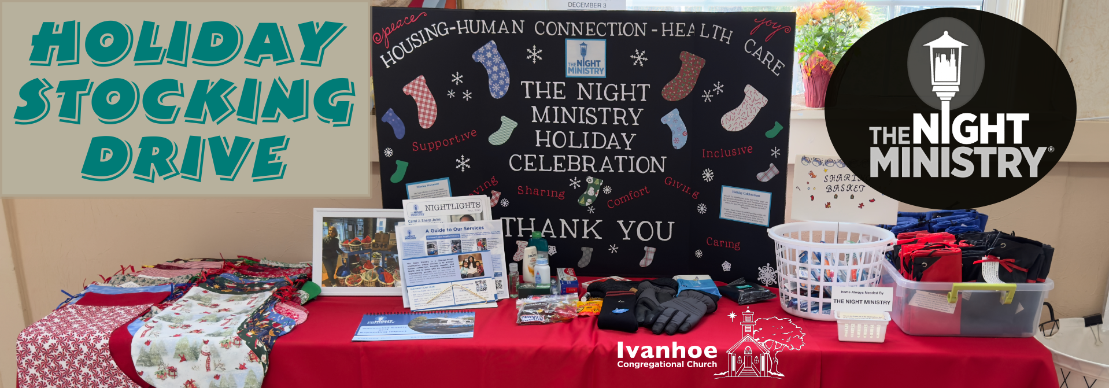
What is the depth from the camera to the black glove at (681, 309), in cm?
181.9
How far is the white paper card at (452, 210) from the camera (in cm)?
206.1
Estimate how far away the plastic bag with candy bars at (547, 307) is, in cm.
189.2
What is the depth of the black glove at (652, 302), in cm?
194.9
